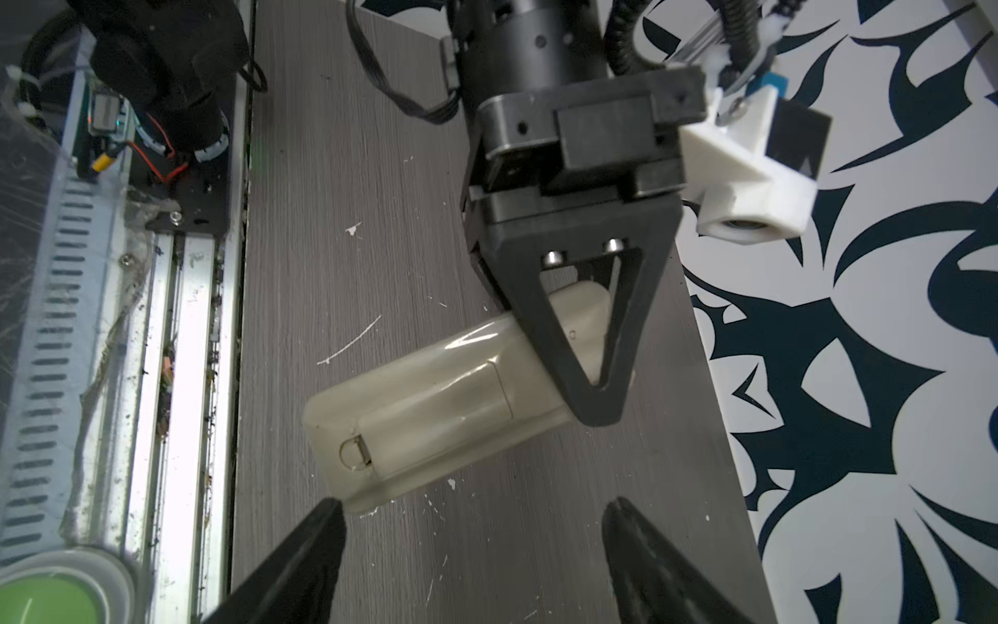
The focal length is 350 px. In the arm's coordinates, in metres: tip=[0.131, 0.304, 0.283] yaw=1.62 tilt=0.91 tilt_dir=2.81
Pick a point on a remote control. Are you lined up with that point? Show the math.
Remote control: pixel (474, 346)
Spot straight below the gripper: (417, 497)
Offset right in the image ≈ 0.011 m
Offset up in the image ≈ 0.050 m
Image right, in the arm's axes = (cos(yaw), sin(yaw)) = (cos(1.62), sin(1.62)) = (-0.049, 0.999)
Image up, in the arm's axes = (-sin(yaw), cos(yaw)) = (-0.999, -0.049)
Move = offset right * image right + offset up * image up = 0.011 * (-0.049, 0.999) + 0.050 * (-0.999, -0.049) = (-0.050, 0.009) m
New position = tip + move = (0.131, 0.304) + (-0.050, 0.009) = (0.081, 0.313) m
Distance to move = sqrt((-0.050)^2 + 0.009^2) = 0.051 m
Lined up (within 0.02 m)? 0.051 >= 0.02, so no
